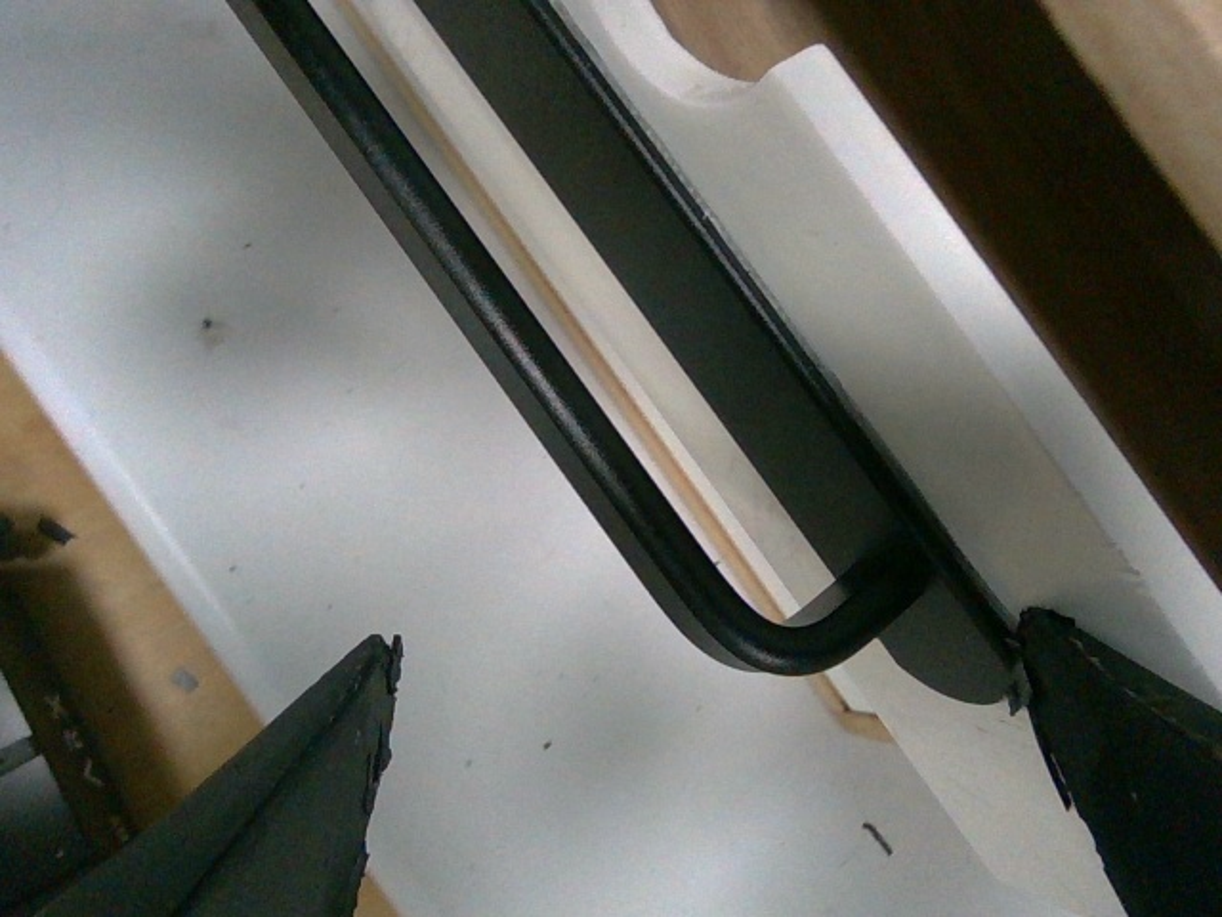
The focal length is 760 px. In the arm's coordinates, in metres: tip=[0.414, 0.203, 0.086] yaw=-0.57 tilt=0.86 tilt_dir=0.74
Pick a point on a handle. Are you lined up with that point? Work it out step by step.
Handle: at (518, 383)
Where the gripper would land if lowered straight down: (671, 637)
Gap right in the image ≈ -0.024 m
Gap up in the image ≈ 0.028 m
Image right, in the arm's axes = (cos(yaw), sin(yaw)) = (cos(-0.57), sin(-0.57)) = (0.842, -0.540)
Image up, in the arm's axes = (-sin(yaw), cos(yaw)) = (0.540, 0.842)
Move = gap right × image right + gap up × image up = -0.024 × (0.842, -0.540) + 0.028 × (0.540, 0.842) = (-0.005, 0.037) m
New position = tip + move = (0.414, 0.203) + (-0.005, 0.037) = (0.409, 0.240) m
Length of the move = √((-0.005)² + 0.037²) = 0.037 m
Lined up (within 0.02 m)? 0.037 ≥ 0.02, so no
